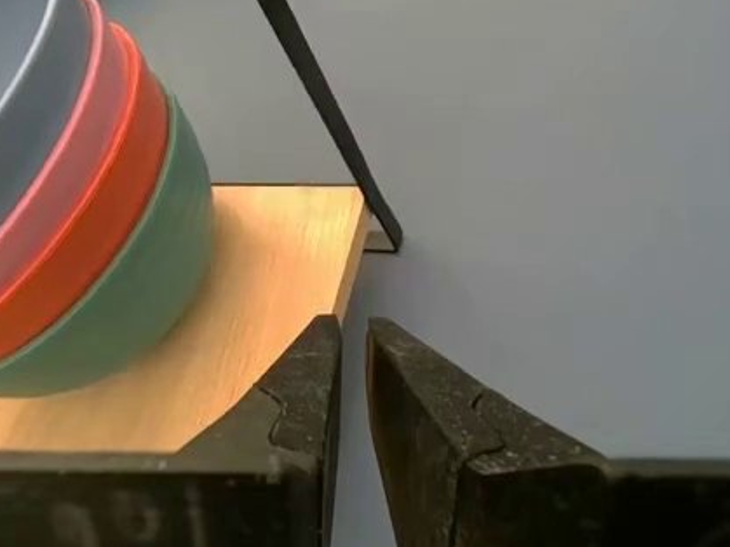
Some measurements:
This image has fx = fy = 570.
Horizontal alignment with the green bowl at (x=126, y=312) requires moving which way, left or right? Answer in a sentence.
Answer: The answer is left.
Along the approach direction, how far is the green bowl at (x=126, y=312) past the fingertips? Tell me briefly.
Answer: Something like 0.063 m.
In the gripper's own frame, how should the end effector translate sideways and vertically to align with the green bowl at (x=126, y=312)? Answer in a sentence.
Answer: Shift 0.066 m to the left and 0.027 m down.
